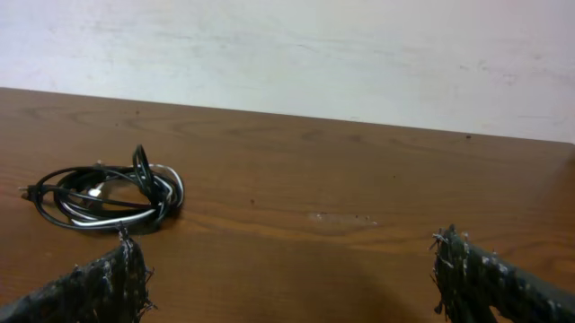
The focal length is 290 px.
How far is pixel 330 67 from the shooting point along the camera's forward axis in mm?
543

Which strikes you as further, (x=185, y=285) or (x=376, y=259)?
(x=376, y=259)

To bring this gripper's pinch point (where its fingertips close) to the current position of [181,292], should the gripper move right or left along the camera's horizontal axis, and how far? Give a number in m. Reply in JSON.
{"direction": "left", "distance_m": 0.091}

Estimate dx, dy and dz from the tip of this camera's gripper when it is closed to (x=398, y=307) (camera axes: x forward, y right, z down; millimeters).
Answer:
(159, 100, 95)

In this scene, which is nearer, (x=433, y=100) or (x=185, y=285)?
(x=185, y=285)

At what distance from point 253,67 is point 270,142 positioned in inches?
6.35

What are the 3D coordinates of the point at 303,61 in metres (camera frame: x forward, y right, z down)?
(0.542, 0.034, -0.184)

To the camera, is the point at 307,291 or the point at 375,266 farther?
the point at 375,266

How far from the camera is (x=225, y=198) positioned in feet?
1.206

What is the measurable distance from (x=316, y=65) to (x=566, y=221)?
42.9 cm

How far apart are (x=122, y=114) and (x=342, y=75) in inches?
16.78

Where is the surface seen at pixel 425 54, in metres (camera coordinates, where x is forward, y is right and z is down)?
(0.516, 0.250, -0.189)

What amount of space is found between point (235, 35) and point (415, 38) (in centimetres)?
31.8

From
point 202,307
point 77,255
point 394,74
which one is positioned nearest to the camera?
point 202,307

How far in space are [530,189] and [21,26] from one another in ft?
3.051

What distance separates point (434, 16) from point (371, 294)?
460mm

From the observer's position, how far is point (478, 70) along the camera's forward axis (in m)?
0.520

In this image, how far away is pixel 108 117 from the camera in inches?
21.34

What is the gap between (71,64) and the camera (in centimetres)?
58.6

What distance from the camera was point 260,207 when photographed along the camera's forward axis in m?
0.356

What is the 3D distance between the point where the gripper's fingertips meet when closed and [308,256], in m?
0.213

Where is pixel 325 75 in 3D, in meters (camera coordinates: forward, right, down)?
(0.550, 0.077, -0.159)

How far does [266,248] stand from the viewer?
0.990 ft

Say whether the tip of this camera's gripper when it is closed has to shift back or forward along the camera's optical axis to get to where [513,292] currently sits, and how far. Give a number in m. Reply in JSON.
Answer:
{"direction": "back", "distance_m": 0.033}

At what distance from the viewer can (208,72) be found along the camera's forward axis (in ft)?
1.866

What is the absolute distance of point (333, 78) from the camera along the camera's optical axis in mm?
552

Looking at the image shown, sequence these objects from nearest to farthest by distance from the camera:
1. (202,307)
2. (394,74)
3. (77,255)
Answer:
(202,307) < (77,255) < (394,74)
